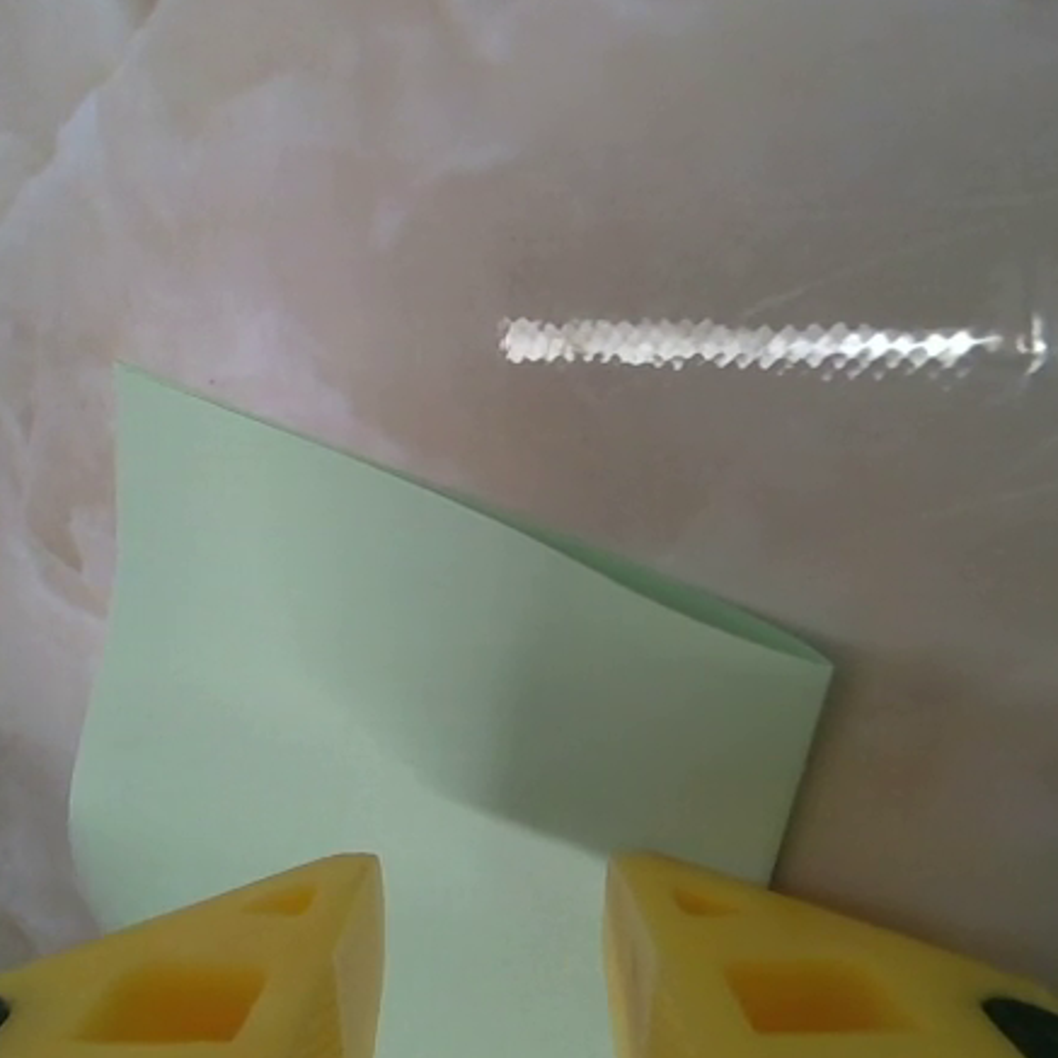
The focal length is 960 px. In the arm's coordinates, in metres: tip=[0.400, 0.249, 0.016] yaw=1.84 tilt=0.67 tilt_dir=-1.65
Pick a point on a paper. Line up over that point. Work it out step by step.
Paper: at (354, 662)
Spot straight below the gripper: (539, 864)
Gap right in the picture ≈ -0.024 m
Gap up in the picture ≈ 0.017 m
Picture right, in the arm's axes = (cos(yaw), sin(yaw)) = (cos(1.84), sin(1.84)) = (-0.266, 0.964)
Picture up, in the arm's axes = (-sin(yaw), cos(yaw)) = (-0.964, -0.266)
Move = gap right × picture right + gap up × picture up = -0.024 × (-0.266, 0.964) + 0.017 × (-0.964, -0.266) = (-0.010, -0.028) m
Target = tip + move = (0.400, 0.249) + (-0.010, -0.028) = (0.390, 0.221) m
Length of the move = √((-0.010)² + (-0.028)²) = 0.030 m
Already lined up (within 0.02 m)? 0.030 ≥ 0.02, so no
